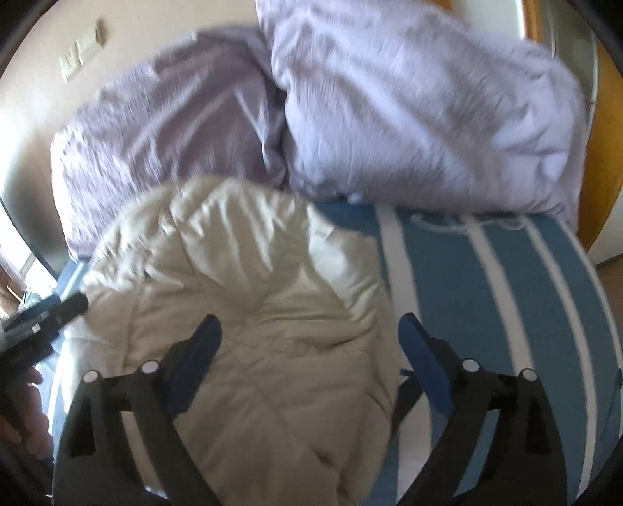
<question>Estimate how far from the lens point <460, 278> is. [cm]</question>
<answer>Close to 23.7 cm.</answer>
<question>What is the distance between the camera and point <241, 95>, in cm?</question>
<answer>About 26.7 cm from the camera.</answer>
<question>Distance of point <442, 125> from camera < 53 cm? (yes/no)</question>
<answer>Yes</answer>
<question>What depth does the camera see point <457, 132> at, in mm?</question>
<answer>224 mm, roughly.</answer>
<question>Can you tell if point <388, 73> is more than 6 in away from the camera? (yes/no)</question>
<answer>Yes</answer>
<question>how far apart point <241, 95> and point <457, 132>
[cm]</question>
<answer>28.8 cm</answer>
